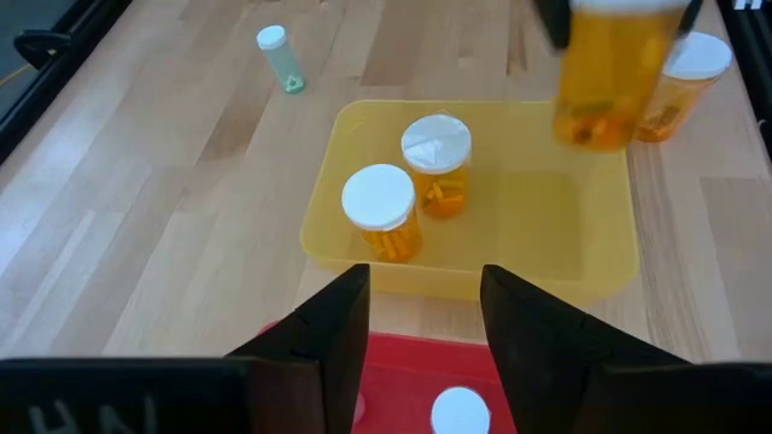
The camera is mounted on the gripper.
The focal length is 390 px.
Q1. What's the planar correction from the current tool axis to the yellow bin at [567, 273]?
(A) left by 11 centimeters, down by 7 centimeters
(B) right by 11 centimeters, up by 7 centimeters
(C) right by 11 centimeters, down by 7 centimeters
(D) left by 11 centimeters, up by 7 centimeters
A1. C

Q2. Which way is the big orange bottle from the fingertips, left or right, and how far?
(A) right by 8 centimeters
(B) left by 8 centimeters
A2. A

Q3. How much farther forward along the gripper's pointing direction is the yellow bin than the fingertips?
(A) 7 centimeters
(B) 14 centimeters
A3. B

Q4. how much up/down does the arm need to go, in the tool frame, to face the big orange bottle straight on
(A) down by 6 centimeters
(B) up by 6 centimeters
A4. B

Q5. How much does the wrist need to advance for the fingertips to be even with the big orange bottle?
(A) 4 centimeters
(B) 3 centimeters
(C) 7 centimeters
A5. C

